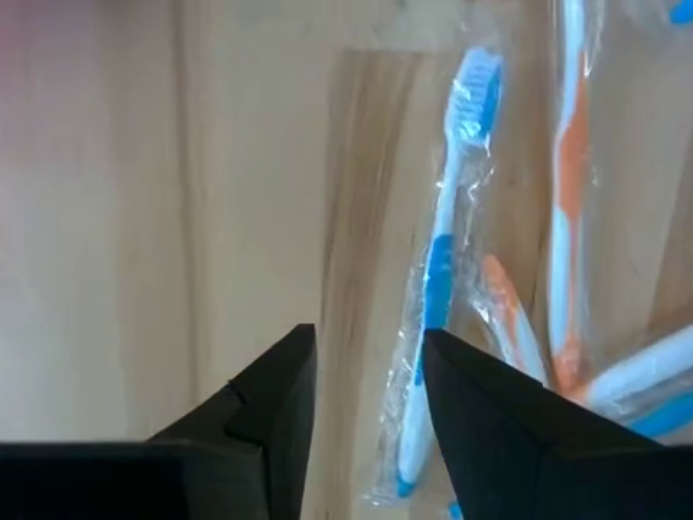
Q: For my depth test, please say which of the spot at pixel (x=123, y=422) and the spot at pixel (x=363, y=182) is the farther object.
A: the spot at pixel (x=123, y=422)
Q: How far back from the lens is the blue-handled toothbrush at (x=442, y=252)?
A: 180 mm
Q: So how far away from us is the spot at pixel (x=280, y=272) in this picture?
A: 186 mm
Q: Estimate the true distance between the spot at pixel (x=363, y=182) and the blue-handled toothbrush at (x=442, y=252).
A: 40 mm
